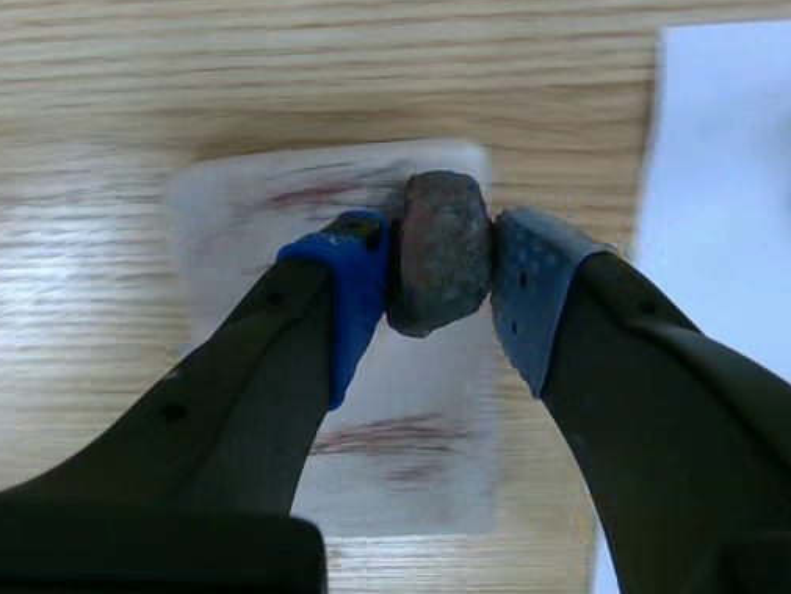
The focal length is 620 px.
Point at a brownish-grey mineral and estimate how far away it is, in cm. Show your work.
Pixel: (440, 264)
Edges: (396, 250), (492, 259)
Apparent size = √((492 - 396)² + (259 - 250)²) = 96 px
Physical size ≈ 2.0 cm
Distance = focal length × physical size / apparent size = 620 × 2.0 / 96 = 12.9 cm
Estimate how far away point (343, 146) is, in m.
0.123
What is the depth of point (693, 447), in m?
0.077
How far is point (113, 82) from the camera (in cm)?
12.0
